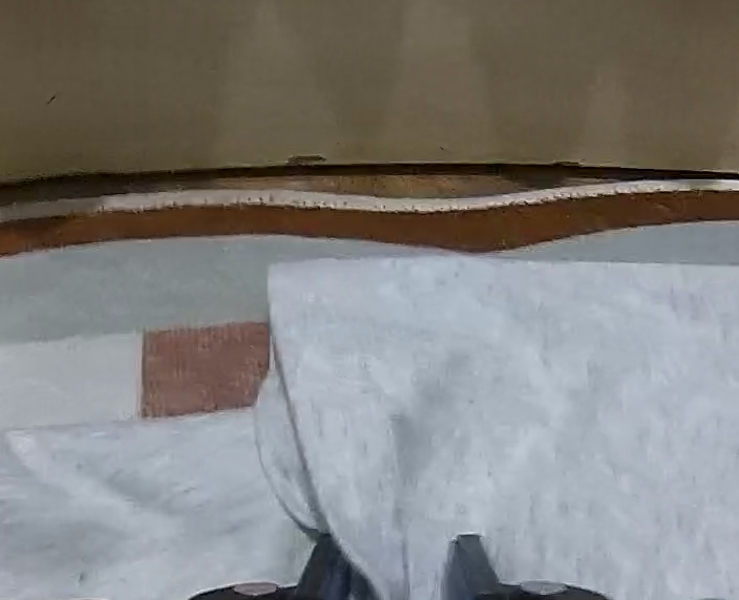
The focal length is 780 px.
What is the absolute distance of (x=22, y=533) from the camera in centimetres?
14.5

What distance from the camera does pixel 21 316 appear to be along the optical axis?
0.216 meters

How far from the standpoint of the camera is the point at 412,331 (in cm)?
18.9

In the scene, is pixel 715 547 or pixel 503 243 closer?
pixel 715 547

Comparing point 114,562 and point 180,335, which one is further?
point 180,335

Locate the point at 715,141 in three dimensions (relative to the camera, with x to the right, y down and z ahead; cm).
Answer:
(13.6, -6.6, 28.7)

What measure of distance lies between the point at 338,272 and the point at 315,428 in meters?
0.058

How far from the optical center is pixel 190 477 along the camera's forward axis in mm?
158

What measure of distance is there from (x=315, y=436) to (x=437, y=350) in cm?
3.9

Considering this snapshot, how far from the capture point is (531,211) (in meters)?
0.269

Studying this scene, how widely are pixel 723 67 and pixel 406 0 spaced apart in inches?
4.79

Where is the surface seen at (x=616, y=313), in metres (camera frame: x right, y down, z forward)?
(0.064, 0.003, 0.197)

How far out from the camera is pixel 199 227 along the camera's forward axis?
0.248 m

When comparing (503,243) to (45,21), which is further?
(503,243)

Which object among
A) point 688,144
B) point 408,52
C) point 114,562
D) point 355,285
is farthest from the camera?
point 688,144

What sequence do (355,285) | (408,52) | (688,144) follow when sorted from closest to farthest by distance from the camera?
(355,285) → (408,52) → (688,144)

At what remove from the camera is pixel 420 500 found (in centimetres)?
15.7

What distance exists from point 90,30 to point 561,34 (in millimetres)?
151

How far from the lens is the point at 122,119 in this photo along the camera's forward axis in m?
0.250

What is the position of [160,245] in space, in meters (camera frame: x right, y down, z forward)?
(-0.065, -0.018, 0.241)

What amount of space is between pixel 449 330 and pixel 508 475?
0.135 ft

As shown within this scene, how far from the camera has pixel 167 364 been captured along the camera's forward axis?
208 millimetres

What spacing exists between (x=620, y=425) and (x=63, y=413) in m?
0.140
